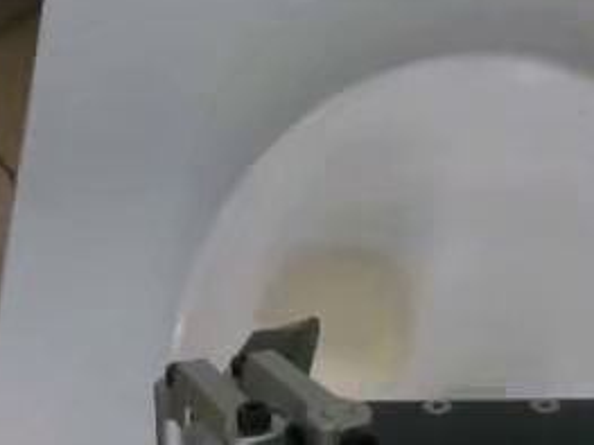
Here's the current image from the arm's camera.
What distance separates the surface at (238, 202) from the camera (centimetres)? 35.9 centimetres.
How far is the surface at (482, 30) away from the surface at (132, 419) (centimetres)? 26.6 centimetres.
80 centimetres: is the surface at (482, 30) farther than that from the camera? No.
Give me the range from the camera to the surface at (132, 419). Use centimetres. 39.8 centimetres.
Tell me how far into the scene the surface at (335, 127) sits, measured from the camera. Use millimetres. 358 millimetres.
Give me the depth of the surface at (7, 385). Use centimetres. 39.2 centimetres.
